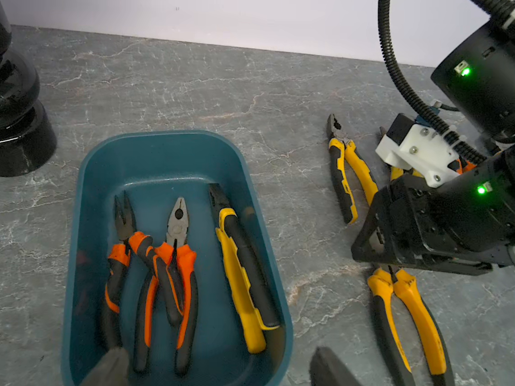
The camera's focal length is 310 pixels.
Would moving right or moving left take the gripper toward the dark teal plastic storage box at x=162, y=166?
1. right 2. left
2
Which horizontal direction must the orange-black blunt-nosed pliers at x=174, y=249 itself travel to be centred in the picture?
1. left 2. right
2
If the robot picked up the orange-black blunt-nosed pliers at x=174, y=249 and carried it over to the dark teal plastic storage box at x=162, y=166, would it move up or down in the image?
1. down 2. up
2
